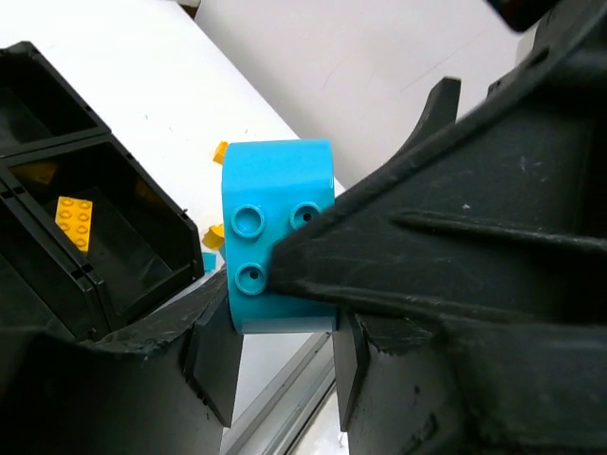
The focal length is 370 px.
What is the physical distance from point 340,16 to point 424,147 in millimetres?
700

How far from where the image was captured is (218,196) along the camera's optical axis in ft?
1.791

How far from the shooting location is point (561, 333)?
34 millimetres

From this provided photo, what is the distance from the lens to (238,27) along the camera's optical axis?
80.3 cm

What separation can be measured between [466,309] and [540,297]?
1.9 cm

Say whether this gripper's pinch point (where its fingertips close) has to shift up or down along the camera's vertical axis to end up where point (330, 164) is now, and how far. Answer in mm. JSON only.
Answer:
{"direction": "up", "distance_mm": 36}

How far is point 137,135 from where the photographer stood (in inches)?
20.61

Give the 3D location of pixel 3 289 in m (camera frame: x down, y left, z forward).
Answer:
(0.052, 0.267, 0.328)

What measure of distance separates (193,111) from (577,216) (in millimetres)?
623

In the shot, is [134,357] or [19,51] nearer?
[134,357]

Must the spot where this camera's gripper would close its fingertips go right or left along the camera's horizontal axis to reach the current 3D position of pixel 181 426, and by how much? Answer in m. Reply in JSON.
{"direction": "left", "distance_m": 0.018}

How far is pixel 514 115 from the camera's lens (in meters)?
0.088

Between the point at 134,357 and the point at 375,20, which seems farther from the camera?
the point at 375,20

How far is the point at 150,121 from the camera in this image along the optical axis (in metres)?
0.554

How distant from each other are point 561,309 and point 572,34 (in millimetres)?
63

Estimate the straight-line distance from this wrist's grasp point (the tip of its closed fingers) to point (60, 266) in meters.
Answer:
0.238

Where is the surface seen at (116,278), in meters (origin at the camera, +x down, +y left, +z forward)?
(0.050, 0.197, 0.390)

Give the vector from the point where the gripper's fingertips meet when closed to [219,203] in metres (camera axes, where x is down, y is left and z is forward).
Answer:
(-0.057, 0.115, 0.390)

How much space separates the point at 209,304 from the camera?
0.098 meters

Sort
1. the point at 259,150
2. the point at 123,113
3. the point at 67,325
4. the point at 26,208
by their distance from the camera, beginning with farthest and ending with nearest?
the point at 123,113, the point at 67,325, the point at 26,208, the point at 259,150

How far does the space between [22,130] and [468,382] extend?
536 mm

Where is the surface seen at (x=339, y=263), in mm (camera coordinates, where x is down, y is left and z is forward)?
(8, -9, 91)

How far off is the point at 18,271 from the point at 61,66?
32.8 cm

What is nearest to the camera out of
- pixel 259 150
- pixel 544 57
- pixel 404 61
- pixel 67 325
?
pixel 544 57

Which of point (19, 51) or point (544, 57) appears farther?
point (19, 51)

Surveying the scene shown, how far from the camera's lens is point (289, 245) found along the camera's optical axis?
9.1cm

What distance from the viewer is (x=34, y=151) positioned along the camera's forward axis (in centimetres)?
33.8
